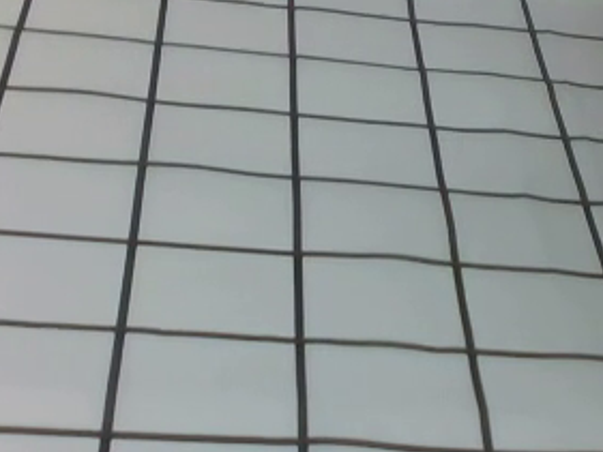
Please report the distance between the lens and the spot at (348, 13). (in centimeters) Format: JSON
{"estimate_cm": 63.7}
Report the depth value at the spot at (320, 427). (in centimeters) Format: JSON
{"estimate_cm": 39.7}
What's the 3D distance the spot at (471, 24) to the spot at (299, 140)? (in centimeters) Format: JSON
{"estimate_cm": 15.2}
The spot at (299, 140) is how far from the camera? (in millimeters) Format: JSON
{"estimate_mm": 537}
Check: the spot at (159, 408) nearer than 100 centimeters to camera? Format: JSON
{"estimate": true}
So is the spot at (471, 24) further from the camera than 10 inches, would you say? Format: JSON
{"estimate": true}
